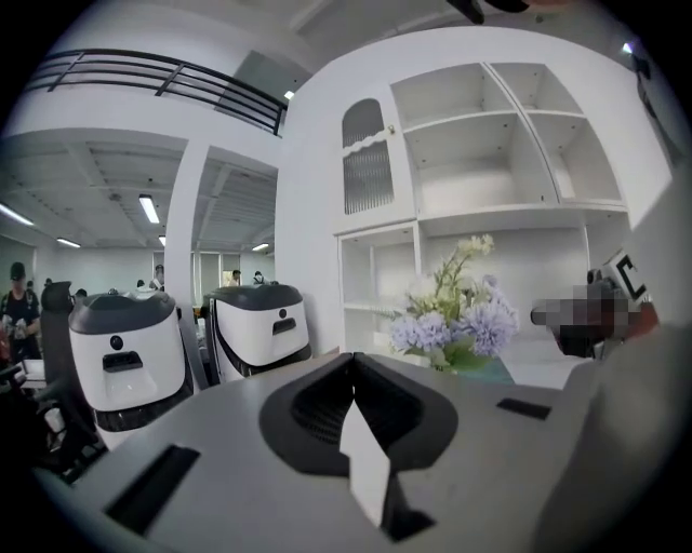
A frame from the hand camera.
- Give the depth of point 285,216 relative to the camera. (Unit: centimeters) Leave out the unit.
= 137.4
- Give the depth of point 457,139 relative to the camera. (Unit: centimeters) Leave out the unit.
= 41.2
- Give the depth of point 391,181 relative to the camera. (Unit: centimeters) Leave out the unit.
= 45.1
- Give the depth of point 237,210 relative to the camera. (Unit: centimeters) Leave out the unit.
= 260.7
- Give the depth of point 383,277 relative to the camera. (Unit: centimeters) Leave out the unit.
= 80.2
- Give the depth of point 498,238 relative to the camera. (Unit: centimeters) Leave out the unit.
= 48.7
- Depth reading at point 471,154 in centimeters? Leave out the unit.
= 46.7
